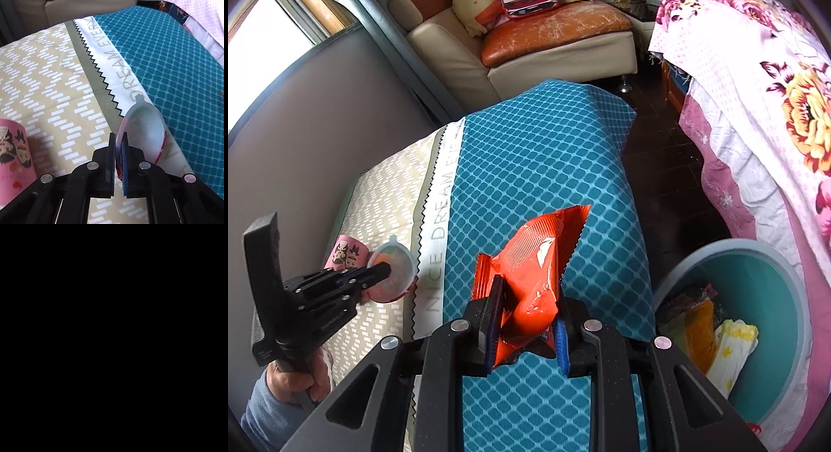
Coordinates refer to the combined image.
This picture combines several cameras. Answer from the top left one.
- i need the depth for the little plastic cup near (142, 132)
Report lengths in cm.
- Somewhere near 13 cm.
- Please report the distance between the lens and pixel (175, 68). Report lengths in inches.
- Maybe 8 in.
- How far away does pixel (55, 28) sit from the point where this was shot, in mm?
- Roughly 244 mm.
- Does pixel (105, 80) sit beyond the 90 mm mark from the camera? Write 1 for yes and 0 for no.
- 1
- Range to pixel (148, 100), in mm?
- Roughly 183 mm from the viewpoint.
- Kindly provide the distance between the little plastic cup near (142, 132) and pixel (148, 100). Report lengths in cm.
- 7 cm
